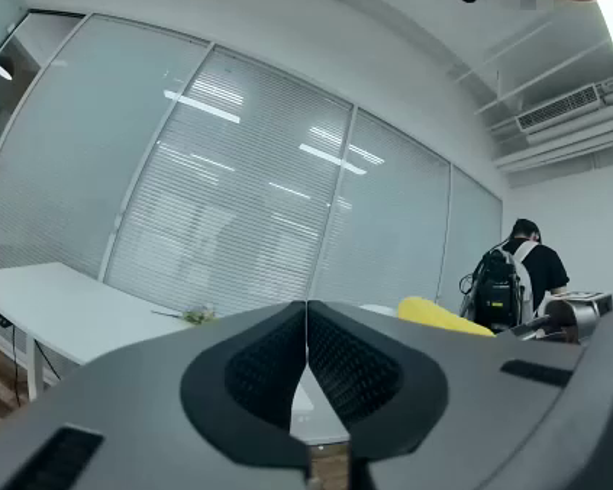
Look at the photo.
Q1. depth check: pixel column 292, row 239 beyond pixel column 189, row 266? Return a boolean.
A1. true

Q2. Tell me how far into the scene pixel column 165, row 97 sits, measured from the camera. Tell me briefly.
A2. Around 0.93 m.

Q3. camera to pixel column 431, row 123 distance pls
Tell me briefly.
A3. Roughly 1.62 m from the viewpoint.

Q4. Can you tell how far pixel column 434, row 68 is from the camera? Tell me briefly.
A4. It's 1.69 m away.

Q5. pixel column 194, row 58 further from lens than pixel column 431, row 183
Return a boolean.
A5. false

